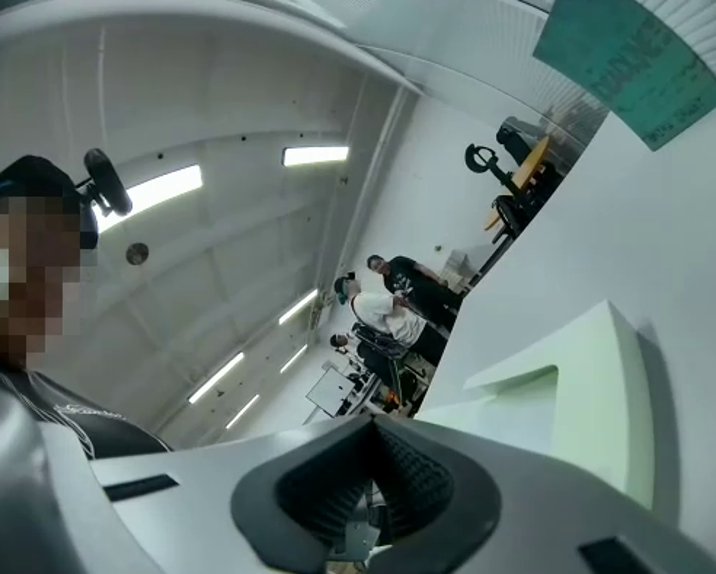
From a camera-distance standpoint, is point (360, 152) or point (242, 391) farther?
point (242, 391)

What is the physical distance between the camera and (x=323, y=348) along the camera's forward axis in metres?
6.575

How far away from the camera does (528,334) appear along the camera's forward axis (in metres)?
0.335

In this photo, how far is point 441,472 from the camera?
0.178 feet

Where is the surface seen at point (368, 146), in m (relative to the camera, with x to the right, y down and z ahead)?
(0.159, -2.549, 3.699)

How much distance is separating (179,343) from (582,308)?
4935 millimetres

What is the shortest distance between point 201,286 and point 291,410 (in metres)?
4.158

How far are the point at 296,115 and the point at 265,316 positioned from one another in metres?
4.455

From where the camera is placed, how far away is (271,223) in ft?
13.673

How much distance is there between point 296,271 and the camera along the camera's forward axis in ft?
18.804

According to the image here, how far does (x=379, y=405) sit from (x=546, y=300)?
2.566 meters

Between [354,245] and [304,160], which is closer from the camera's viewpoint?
[304,160]

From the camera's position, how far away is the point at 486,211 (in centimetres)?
357.6

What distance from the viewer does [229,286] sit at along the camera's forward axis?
4014 millimetres

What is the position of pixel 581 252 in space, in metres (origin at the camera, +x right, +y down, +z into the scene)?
(0.409, -0.075, 0.294)

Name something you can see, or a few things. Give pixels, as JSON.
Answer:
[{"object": "pale green card folder", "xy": [614, 395]}, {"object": "dark green book", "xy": [629, 57]}]

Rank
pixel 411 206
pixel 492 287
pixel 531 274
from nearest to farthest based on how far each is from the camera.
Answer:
pixel 531 274 < pixel 492 287 < pixel 411 206

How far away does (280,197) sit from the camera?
3.960m
